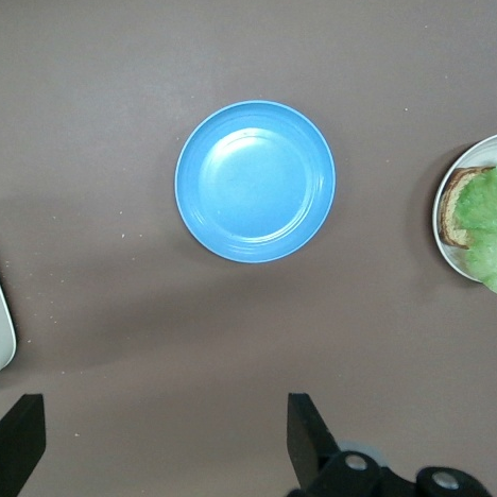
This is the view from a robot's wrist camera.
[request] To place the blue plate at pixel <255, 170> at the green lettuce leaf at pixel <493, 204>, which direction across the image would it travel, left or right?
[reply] right
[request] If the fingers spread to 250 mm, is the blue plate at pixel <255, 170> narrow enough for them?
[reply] yes
